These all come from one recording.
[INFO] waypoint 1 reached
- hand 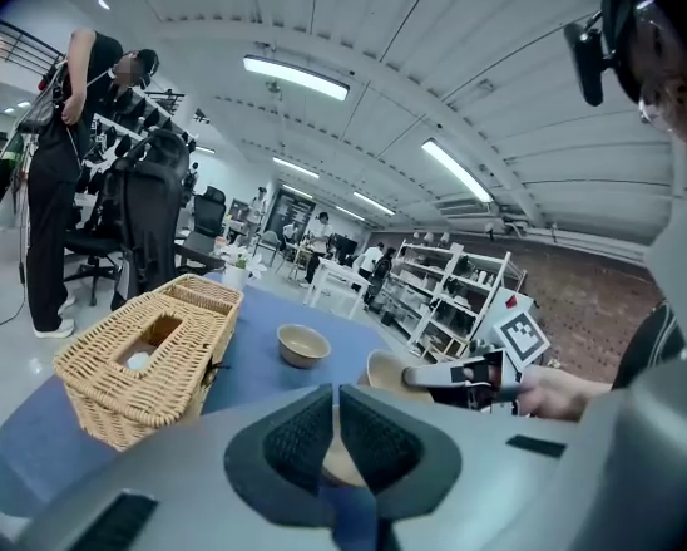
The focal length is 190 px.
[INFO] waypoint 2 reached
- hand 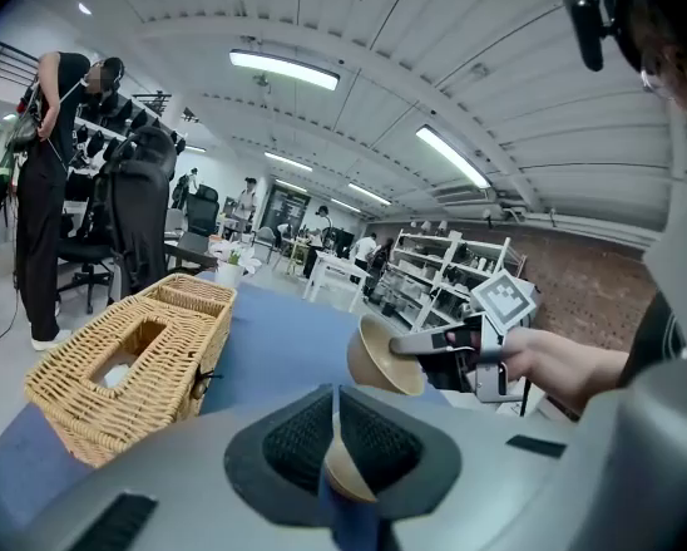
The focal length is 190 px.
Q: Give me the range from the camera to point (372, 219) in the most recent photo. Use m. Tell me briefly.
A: Roughly 5.31 m.
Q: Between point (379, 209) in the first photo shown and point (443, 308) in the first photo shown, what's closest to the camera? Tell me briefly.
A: I'd say point (443, 308) in the first photo shown.
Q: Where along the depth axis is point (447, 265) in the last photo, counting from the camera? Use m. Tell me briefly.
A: It's about 3.06 m away.
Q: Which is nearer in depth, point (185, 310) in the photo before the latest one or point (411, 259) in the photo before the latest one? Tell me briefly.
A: point (185, 310) in the photo before the latest one
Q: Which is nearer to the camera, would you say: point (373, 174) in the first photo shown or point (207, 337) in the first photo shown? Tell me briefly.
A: It's point (207, 337) in the first photo shown.
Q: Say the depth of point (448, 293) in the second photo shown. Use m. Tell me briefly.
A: Roughly 3.03 m.
